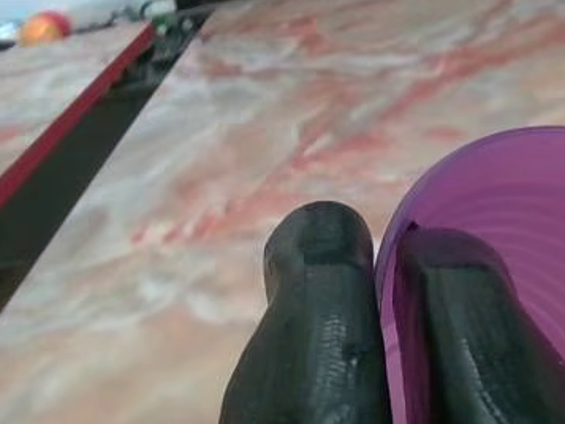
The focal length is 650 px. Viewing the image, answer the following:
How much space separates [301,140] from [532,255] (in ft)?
1.073

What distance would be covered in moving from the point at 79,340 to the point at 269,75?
34.0 cm

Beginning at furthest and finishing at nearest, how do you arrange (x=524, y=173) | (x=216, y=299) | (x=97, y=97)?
(x=97, y=97)
(x=216, y=299)
(x=524, y=173)

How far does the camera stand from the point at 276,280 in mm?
88

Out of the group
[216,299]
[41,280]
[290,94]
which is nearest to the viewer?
[216,299]

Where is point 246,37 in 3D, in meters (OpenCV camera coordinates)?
(-0.043, -0.201, 0.728)

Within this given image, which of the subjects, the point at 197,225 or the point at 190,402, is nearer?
the point at 190,402

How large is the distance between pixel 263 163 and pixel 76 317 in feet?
0.517

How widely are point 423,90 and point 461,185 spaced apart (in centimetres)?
36.6

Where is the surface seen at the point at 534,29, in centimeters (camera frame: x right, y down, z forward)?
(21.0, -15.3, 51.6)

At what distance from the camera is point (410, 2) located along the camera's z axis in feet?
2.224

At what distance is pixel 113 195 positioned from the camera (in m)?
0.451

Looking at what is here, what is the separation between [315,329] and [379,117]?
0.390 meters

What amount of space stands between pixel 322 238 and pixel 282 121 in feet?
1.315

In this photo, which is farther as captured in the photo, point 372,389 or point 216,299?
point 216,299

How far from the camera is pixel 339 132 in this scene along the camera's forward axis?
1.451 feet

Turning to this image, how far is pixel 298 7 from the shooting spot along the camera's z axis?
30.78 inches

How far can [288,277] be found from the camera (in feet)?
0.273

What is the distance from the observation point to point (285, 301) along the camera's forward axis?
7.8cm

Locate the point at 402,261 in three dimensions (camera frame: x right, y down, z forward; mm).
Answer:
(17, 7, 90)

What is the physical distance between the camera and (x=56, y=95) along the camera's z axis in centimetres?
72.2

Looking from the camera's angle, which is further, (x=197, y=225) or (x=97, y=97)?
(x=97, y=97)

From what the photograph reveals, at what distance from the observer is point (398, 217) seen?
0.352ft
